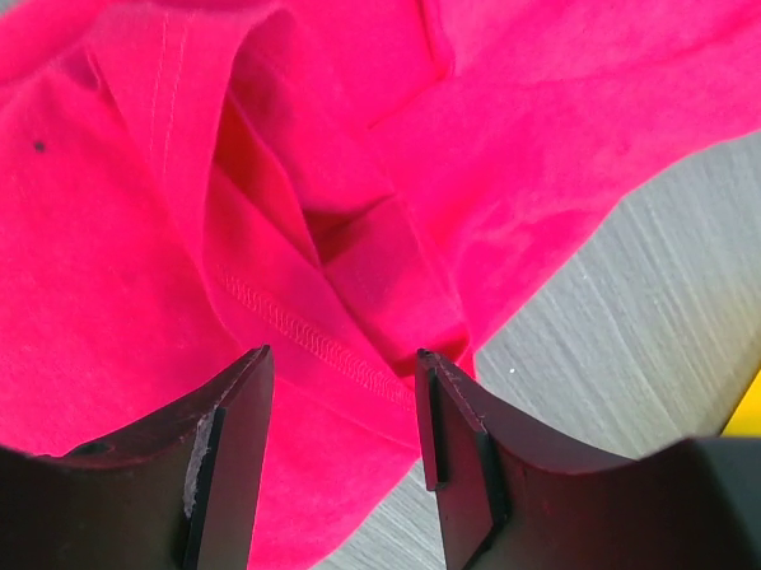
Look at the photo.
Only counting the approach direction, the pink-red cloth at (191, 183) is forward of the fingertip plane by 0.9 inches.
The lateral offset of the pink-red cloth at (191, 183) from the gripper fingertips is 1.6 inches to the left.
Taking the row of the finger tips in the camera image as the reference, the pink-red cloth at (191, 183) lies above it.
